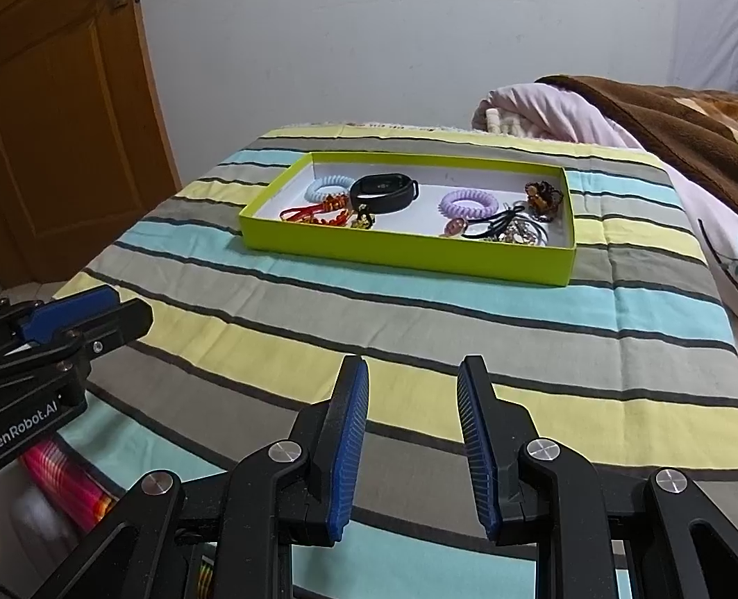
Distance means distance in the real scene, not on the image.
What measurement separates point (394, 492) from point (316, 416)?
0.124 metres

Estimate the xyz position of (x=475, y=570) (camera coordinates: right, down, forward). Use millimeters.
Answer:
(44, 122, 158)

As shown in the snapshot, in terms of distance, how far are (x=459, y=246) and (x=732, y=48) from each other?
7.611 ft

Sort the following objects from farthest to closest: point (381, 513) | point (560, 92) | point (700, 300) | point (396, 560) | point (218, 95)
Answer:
point (218, 95) → point (560, 92) → point (700, 300) → point (381, 513) → point (396, 560)

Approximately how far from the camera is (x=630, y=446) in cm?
19.0

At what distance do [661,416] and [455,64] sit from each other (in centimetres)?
143.2

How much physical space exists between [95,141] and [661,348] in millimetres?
1351

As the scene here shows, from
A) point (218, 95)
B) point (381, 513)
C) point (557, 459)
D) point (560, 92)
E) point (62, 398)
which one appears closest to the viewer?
point (557, 459)

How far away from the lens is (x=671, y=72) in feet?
4.453

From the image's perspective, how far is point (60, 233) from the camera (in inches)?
46.91

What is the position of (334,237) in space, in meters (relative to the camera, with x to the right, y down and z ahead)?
(-0.028, -0.048, 0.334)

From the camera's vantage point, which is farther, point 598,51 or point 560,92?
point 598,51

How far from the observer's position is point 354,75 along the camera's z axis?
1.306 metres

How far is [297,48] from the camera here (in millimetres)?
1220

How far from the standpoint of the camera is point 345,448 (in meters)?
0.087

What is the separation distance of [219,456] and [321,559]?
8.4 cm

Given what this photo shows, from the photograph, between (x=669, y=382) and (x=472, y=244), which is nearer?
(x=669, y=382)

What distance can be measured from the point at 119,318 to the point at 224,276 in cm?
17.8

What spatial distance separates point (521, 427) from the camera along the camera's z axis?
8.8 centimetres

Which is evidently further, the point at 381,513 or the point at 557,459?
the point at 381,513

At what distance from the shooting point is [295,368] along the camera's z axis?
0.267 m

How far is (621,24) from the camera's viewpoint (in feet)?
3.992

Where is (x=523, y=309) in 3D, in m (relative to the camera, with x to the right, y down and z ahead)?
(0.107, 0.008, 0.283)
